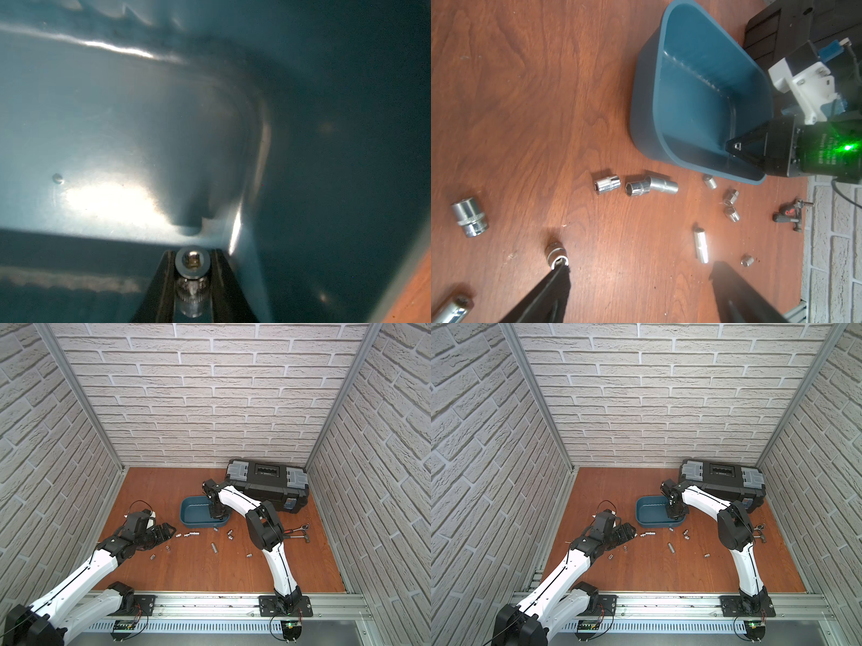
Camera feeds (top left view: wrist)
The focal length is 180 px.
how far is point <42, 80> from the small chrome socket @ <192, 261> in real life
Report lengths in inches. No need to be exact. Approx. 4 inches.
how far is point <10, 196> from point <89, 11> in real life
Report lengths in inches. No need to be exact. Approx. 4 inches.
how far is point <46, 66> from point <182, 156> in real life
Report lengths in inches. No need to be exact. Approx. 3 inches.
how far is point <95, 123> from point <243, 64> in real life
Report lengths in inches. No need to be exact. Approx. 3 inches.
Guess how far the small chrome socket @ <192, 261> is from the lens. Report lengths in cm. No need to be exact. Approx. 8 centimeters.
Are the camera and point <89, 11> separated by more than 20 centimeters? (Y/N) N.
